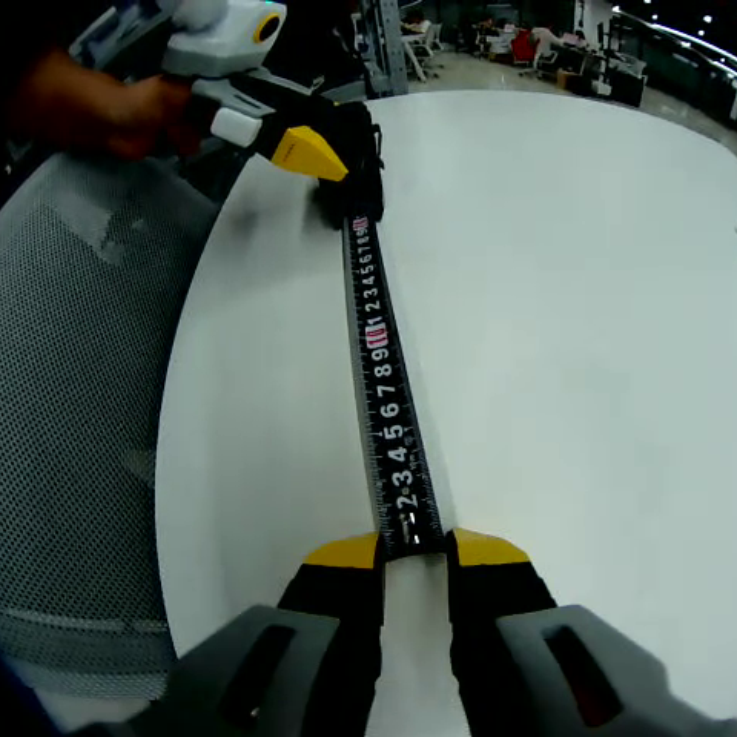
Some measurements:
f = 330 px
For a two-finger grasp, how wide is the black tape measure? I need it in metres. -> 0.024
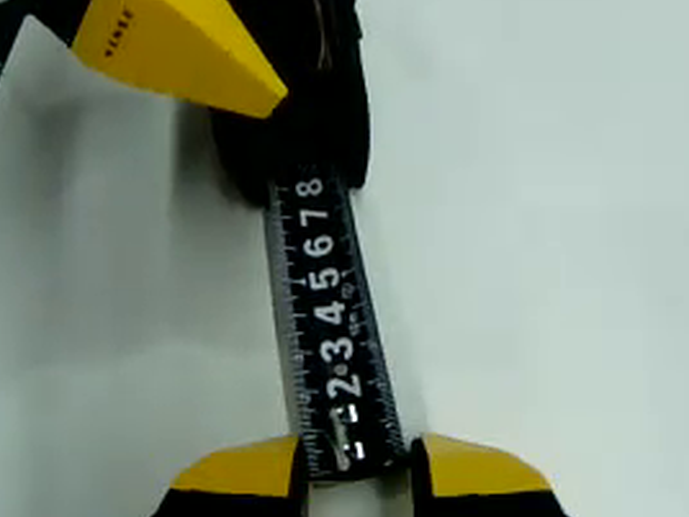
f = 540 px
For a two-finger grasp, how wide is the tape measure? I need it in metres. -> 0.024
